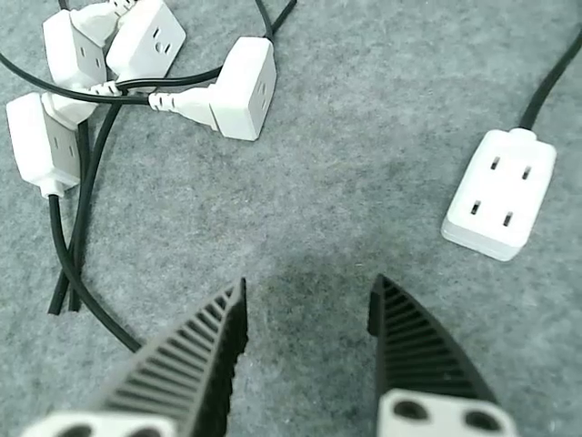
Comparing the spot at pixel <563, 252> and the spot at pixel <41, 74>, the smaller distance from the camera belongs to the spot at pixel <563, 252>.
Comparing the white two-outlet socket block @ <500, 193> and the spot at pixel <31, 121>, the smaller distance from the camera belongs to the white two-outlet socket block @ <500, 193>.
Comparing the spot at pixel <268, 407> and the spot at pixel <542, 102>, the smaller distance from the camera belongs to the spot at pixel <268, 407>.
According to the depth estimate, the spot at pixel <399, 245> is 0.181 meters from the camera.
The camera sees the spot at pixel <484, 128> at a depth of 0.196 meters.
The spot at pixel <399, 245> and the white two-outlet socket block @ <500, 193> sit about 0.045 meters from each other.
